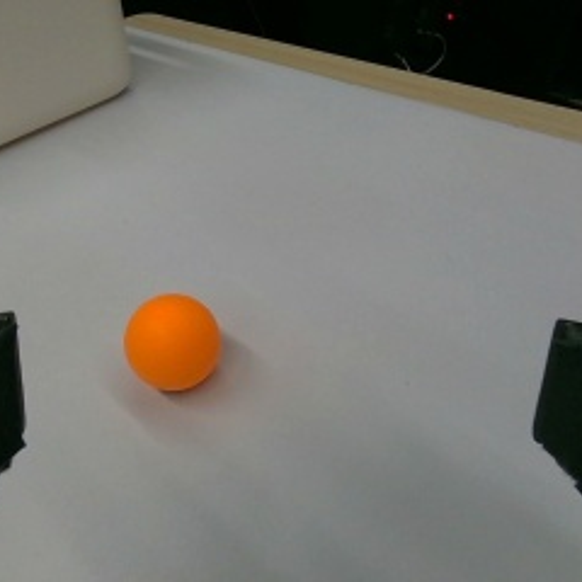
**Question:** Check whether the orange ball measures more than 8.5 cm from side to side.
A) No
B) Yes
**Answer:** A)

